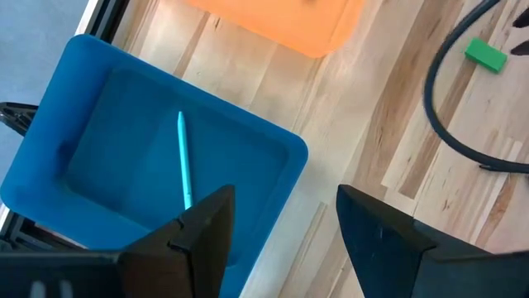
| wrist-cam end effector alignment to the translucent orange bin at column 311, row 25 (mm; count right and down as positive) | 42, -88 |
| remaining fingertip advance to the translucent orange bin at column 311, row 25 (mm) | 251 |
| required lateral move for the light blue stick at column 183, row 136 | left |
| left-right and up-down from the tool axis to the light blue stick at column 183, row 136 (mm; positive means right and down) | -108, 34 |
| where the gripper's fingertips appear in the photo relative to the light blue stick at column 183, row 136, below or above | below |
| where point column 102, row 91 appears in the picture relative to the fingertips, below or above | above |
